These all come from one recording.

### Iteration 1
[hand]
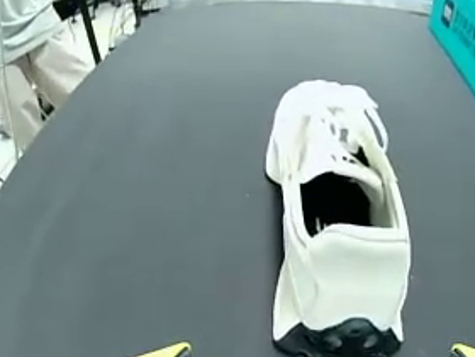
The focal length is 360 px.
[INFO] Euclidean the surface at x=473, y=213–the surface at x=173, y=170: 311 millimetres
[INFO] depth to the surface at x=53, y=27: 988 millimetres

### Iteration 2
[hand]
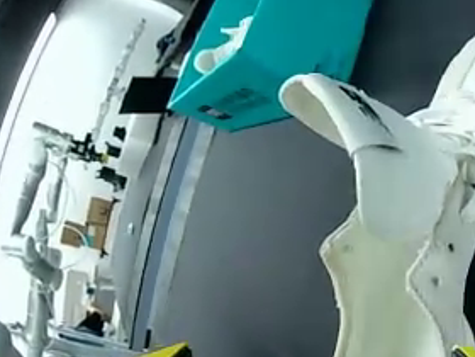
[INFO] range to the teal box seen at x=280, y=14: 361 millimetres
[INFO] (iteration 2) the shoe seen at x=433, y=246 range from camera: 123 millimetres

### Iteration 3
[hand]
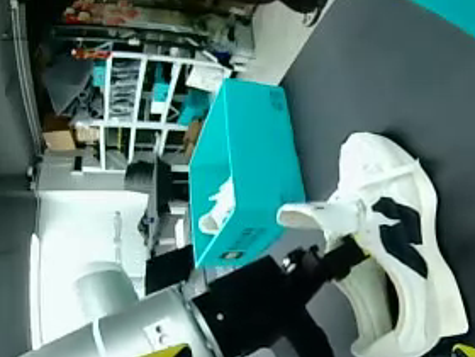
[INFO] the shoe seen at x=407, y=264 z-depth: 319 millimetres

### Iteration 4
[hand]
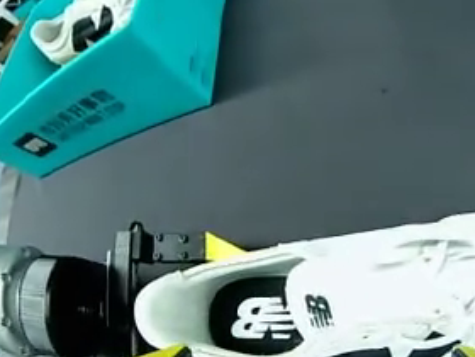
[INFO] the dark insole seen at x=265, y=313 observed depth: 235 millimetres
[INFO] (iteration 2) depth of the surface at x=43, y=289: 1581 millimetres
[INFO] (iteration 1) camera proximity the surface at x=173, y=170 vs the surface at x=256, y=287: The surface at x=256, y=287

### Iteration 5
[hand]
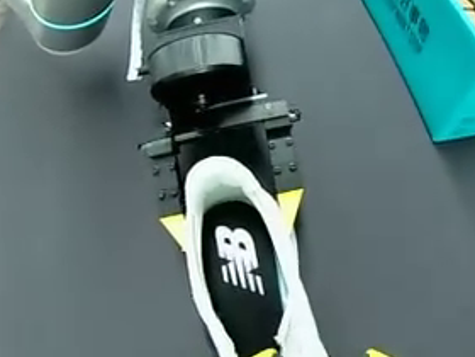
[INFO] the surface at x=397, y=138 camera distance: 345 millimetres
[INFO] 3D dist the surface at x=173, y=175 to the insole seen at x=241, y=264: 90 millimetres
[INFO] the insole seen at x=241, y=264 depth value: 279 millimetres
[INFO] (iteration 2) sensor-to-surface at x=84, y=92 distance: 4308 millimetres
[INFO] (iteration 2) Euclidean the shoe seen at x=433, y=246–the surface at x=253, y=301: 352 millimetres
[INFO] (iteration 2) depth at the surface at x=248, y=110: 539 millimetres
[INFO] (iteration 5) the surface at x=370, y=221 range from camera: 314 millimetres
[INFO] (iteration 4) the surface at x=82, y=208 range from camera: 452 millimetres
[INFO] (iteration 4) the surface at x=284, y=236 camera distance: 291 millimetres
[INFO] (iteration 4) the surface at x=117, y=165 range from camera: 437 millimetres
